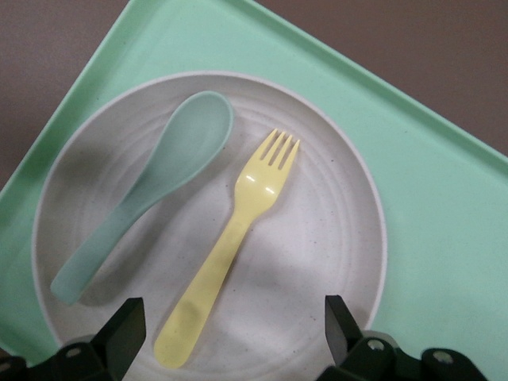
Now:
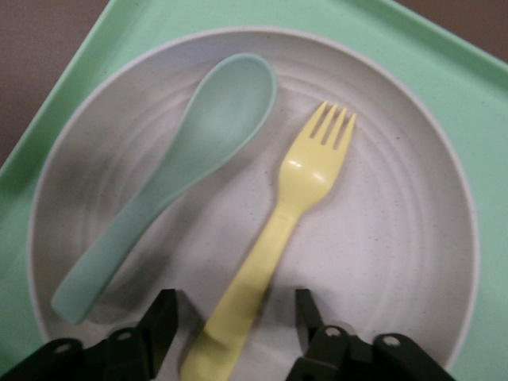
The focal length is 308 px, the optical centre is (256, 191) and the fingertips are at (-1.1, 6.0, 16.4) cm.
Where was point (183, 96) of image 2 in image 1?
[160, 122]
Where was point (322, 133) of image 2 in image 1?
[270, 156]
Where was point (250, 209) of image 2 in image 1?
[213, 215]
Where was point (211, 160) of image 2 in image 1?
[181, 176]
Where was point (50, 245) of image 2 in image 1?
[50, 241]
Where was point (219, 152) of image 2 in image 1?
[187, 169]
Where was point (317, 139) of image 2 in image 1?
[266, 161]
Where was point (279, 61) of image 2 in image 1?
[237, 96]
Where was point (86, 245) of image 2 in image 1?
[79, 242]
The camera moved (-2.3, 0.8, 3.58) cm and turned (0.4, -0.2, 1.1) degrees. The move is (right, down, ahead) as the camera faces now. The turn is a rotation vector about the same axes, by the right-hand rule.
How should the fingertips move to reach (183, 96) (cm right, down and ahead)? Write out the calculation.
In image 1: (160, 122)
Lens distortion: small
Without the rotation = (160, 122) rotated by (-0.4, 0.2, -1.1) degrees = (160, 126)
Parallax in y = 126 - 96 = 30 px
Pixels from centre = 126 - 191 = -65 px
Depth = (focal length · move down - pixels from centre · move ahead) / parallax = (308 · 0.8 - (-65) · 3.58) / 30 = (246.4 - (-232.7)) / 30 = 479.1 / 30 = 16.0 cm
Right of the camera = (x - centre x) · depth / focal length = (183 - 256) · 16.0 / 308 = -3.8 cm
Down from the camera = (y - centre y) · depth / focal length = (96 - 191) · 16.0 / 308 = -4.9 cm
From the fingertips = (right, down, depth) - fingertips = (-3.8, -4.9, 16.0) - (-1.1, 6.0, 16.4) = (-2.7, -10.9, -0.4) cm
Between the fingers? no
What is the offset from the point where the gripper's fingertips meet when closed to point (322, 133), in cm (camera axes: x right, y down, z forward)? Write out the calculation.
In image 1: (270, 156)
Lens distortion: small
Without the rotation = (270, 156) rotated by (-0.4, 0.2, -1.1) degrees = (270, 158)
Parallax in x = 270 - 322 = -52 px
Pixels from centre = 270 - 256 = 14 px
Depth = (focal length · move right - pixels from centre · move ahead) / parallax = (308 · (-2.3) - 14 · 3.58) / (-52) = (-708.4 - 50.12) / (-52) = -758.52 / (-52) = 14.6 cm
Right of the camera = (x - centre x) · depth / focal length = (322 - 256) · 14.6 / 308 = 3.1 cm
Down from the camera = (y - centre y) · depth / focal length = (133 - 191) · 14.6 / 308 = -2.7 cm
From the fingertips = (right, down, depth) - fingertips = (3.1, -2.7, 14.6) - (-1.1, 6.0, 16.4) = (4.2, -8.7, -1.8) cm
Between the fingers? no
